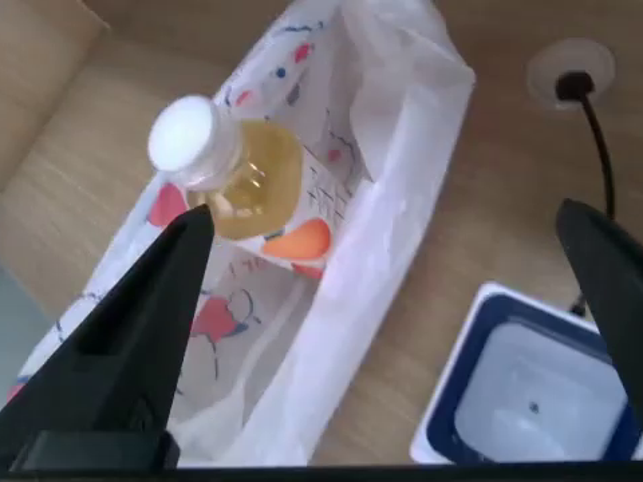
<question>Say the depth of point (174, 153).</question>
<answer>18.5 cm</answer>
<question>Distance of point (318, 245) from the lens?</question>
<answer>24.4 cm</answer>
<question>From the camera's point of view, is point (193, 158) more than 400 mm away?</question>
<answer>no</answer>
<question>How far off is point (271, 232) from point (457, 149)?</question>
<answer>13.3 cm</answer>
